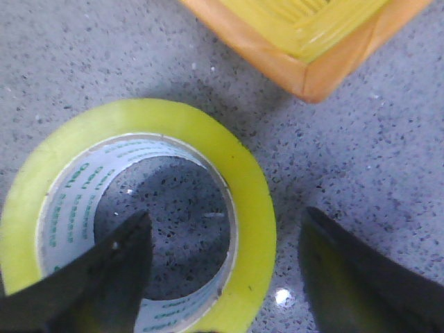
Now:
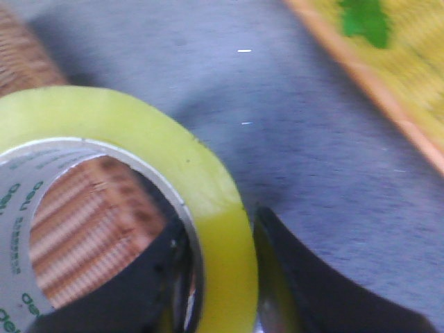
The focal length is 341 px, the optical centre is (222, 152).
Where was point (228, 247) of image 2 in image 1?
moved
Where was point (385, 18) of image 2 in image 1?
out of view
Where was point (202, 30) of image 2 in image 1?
out of view
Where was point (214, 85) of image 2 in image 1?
out of view
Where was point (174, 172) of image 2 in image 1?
moved
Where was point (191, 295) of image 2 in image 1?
moved
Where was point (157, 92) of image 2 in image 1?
out of view
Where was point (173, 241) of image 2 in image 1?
on the gripper
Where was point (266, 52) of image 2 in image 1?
out of view
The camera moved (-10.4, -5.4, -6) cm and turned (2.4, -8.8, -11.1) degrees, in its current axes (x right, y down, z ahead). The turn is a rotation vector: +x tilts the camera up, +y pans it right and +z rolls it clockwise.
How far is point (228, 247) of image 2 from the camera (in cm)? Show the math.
Same point in image 1: it moved, so can't triangulate
Depth ≈ 9.5 cm
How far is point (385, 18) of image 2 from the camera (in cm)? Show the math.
Same point in image 1: out of view, so can't triangulate
Depth ≈ 26.7 cm
